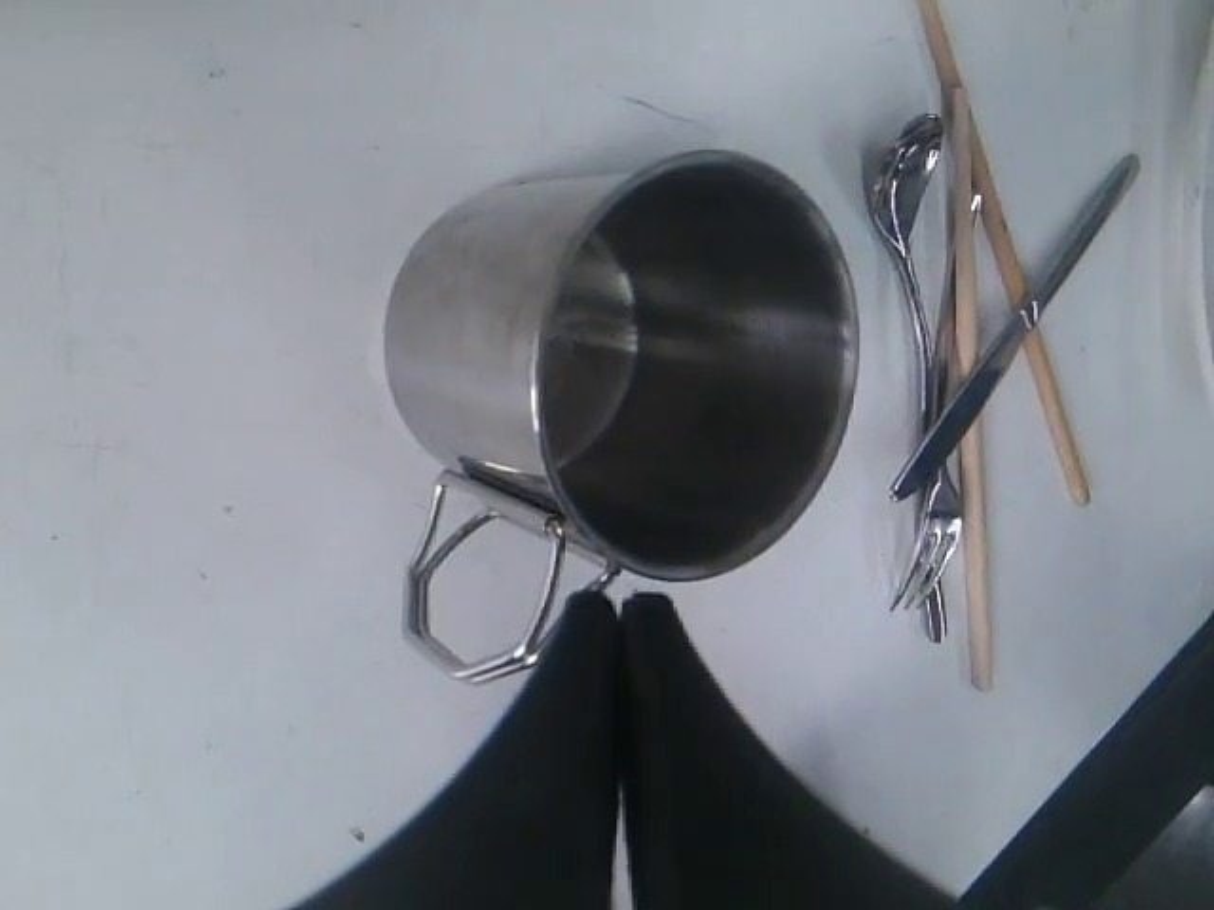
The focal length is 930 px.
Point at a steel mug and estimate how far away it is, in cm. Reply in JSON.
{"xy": [621, 349], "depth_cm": 25.3}
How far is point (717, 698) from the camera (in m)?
0.090
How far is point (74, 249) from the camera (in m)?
0.189
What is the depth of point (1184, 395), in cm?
45.8
